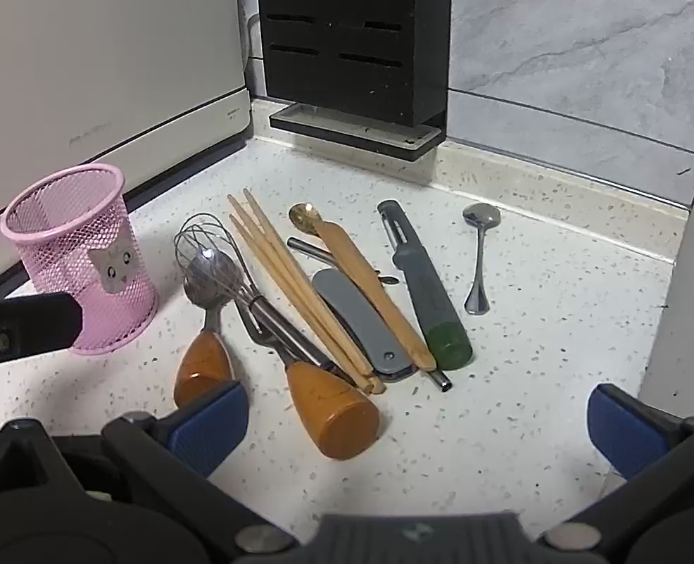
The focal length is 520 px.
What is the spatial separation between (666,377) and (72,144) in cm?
116.7

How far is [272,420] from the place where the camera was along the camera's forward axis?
0.963ft

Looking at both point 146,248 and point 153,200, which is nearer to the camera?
point 146,248

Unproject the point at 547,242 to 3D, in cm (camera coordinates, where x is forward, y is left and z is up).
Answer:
(39.6, -15.9, 3.1)

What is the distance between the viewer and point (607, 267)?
1.202 feet

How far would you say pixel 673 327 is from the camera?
0.93 m

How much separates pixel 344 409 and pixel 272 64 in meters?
0.34

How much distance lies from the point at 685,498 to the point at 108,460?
0.316ft

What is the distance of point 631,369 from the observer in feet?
0.95

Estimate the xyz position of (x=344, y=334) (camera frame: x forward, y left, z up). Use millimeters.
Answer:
(322, 2, -32)

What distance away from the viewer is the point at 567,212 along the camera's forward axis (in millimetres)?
403

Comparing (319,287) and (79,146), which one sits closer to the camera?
(319,287)

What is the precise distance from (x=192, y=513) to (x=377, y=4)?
37.9 cm

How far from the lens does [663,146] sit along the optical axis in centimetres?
33.4

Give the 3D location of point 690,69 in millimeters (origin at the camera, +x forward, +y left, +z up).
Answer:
(288, -235, 150)

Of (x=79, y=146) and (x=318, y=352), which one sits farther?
(x=79, y=146)

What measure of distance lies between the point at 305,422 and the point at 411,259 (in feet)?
0.48

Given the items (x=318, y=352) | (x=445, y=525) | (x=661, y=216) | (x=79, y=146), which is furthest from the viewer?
(x=79, y=146)

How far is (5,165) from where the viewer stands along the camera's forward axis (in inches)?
14.29

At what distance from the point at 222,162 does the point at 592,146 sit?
373 mm

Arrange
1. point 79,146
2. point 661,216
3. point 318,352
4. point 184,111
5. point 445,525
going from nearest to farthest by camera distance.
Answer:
point 445,525 → point 318,352 → point 661,216 → point 79,146 → point 184,111

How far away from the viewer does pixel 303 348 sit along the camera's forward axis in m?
0.31

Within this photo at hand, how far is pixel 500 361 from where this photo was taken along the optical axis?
0.31 m
